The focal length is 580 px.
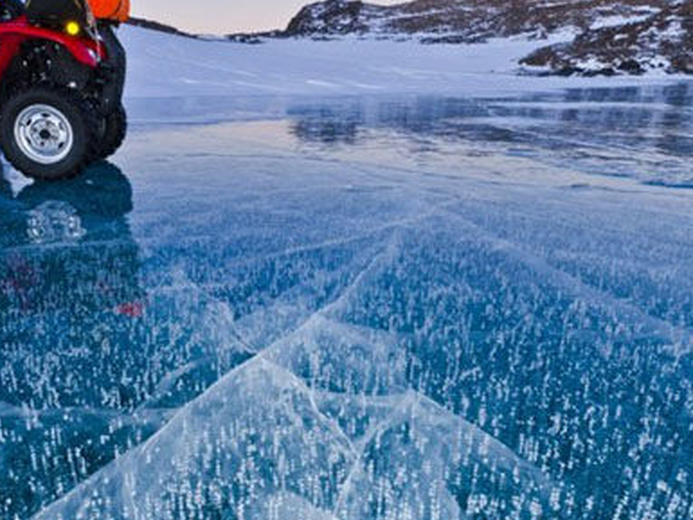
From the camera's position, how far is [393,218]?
342 cm

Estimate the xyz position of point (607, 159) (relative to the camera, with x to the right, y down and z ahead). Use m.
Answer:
(2.38, -0.93, 5.81)

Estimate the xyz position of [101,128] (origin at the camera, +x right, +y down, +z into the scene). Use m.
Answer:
(-1.83, -0.98, 4.17)

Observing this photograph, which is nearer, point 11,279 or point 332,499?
point 332,499

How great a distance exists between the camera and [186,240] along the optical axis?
2.87 meters

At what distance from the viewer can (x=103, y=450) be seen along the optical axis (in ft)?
4.10

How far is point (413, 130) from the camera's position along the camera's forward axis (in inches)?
322

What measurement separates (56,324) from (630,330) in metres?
1.93

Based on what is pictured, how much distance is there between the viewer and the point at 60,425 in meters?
1.32

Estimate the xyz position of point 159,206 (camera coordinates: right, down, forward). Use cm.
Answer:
(-117, -34, 352)

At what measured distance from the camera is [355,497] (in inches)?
47.5

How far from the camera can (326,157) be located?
18.3 feet

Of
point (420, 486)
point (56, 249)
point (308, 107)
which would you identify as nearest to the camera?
point (420, 486)

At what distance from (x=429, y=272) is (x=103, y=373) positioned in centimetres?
146

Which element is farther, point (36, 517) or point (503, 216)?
point (503, 216)

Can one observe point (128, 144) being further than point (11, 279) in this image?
Yes

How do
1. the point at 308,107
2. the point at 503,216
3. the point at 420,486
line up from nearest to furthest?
the point at 420,486
the point at 503,216
the point at 308,107

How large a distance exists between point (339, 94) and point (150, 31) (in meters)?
9.77

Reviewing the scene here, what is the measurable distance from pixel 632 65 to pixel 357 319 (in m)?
49.4

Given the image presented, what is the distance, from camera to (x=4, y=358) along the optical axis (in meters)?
1.61

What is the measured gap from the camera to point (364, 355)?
5.95ft

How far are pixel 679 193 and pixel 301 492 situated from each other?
396 centimetres

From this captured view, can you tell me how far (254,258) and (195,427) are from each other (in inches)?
53.9
